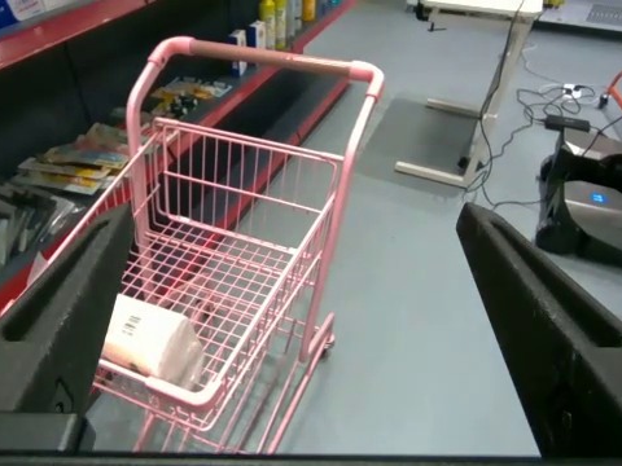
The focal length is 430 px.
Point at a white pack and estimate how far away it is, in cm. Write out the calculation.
Pixel: (148, 343)
Edge pixels: (144, 375), (166, 310)
Size in pixels = sqrt((166 - 144)^2 + (375 - 310)^2) = 69 px
True size ≈ 7.6 cm
Depth = focal length * true size / size in pixels = 430 * 7.6 / 69 = 47.4 cm
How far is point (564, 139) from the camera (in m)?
1.640
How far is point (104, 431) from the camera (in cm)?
113.5
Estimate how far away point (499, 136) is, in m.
2.040
